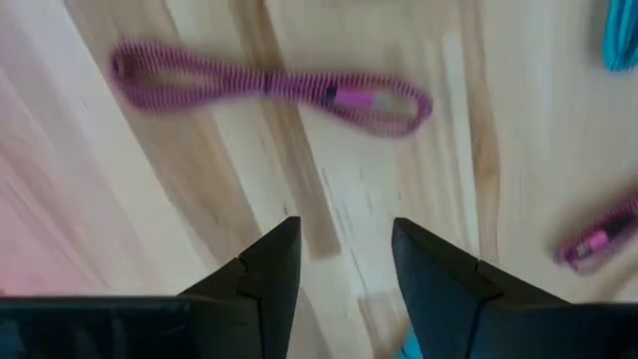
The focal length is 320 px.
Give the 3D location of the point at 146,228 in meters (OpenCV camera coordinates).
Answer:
(-0.106, 0.028, 0.195)

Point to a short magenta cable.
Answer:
[269,89]

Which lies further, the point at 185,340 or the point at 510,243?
the point at 510,243

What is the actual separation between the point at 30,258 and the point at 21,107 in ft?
0.322

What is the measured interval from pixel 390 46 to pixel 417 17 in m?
0.018

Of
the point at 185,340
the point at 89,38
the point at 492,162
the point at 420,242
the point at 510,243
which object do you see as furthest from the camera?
the point at 510,243

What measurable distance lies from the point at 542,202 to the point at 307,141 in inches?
5.96

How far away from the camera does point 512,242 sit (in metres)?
0.211

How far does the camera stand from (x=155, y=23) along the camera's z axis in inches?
5.91

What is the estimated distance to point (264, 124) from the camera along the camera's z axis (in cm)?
17.2

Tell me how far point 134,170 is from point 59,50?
66 mm

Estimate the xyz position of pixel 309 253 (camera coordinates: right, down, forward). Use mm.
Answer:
(-7, 46, 207)

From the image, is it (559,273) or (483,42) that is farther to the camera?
(559,273)

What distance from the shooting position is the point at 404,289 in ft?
0.315

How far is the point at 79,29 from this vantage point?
0.150 m

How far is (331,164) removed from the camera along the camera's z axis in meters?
0.183

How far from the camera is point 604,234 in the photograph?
193 millimetres

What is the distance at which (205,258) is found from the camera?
0.675ft
